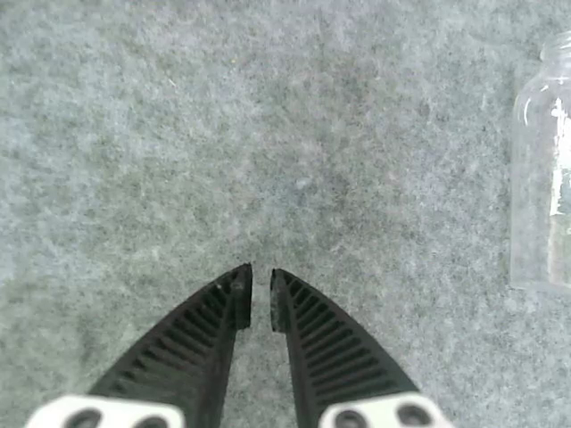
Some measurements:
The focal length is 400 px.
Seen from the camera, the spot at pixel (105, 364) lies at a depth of 0.125 metres.
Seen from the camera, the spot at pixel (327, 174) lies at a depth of 0.156 metres.
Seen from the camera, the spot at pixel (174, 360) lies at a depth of 0.085 metres.
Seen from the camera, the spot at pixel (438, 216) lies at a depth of 0.170 metres.
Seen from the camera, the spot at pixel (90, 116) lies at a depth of 0.132 metres.
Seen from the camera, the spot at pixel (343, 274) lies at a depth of 0.154 metres.
